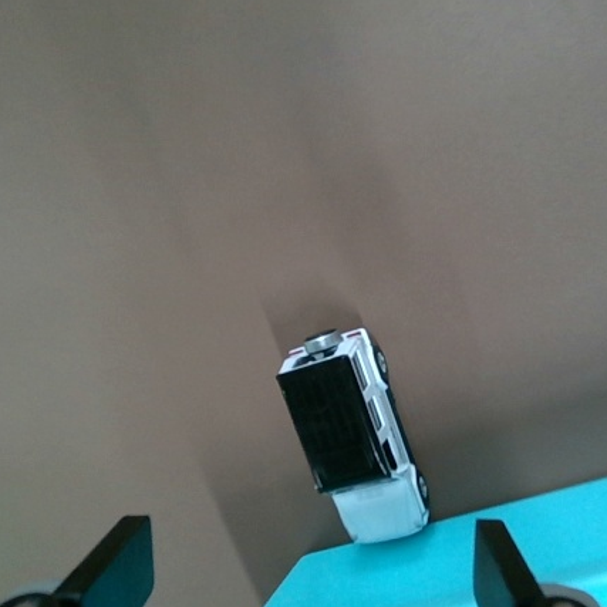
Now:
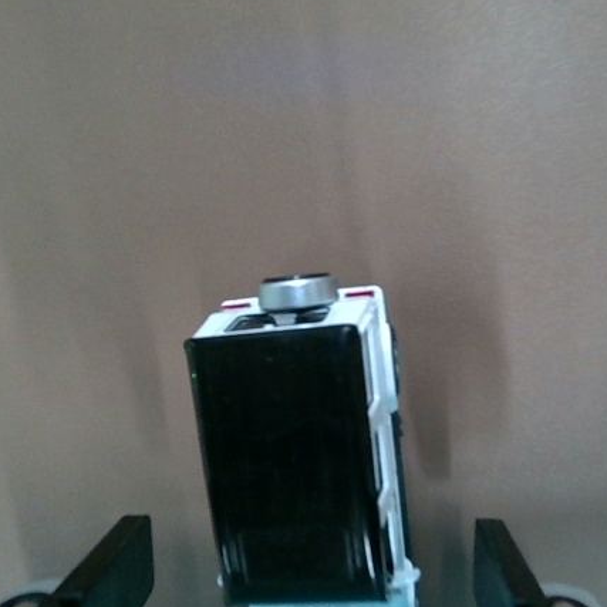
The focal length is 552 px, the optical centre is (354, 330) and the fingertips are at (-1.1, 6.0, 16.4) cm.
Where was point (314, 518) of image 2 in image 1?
[348, 444]
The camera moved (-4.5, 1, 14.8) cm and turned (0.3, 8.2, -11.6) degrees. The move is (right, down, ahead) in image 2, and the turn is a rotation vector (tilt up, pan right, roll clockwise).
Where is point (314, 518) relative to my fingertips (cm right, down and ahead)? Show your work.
Match in image 1: (348, 444)
Lens distortion: small
With the camera's turn undone = (348, 444) rotated by (-0.3, -8.2, 11.6) degrees = (245, 437)
Parallax in y = 437 - 518 = -81 px
Pixels from centre = 437 - 330 = 107 px
Depth = (focal length · move down - pixels from centre · move ahead) / parallax = (552 · 1 - 107 · 14.8) / (-81) = (552 - 1583.6) / (-81) = -1031.6 / (-81) = 12.7 cm
Right of the camera = (x - centre x) · depth / focal length = (314 - 354) · 12.7 / 552 = -0.9 cm
Down from the camera = (y - centre y) · depth / focal length = (518 - 330) · 12.7 / 552 = 4.3 cm
From the fingertips = (right, down, depth) - fingertips = (-0.9, 4.3, 12.7) - (-1.1, 6.0, 16.4) = (0.2, -1.7, -3.7) cm
Between the fingers? no
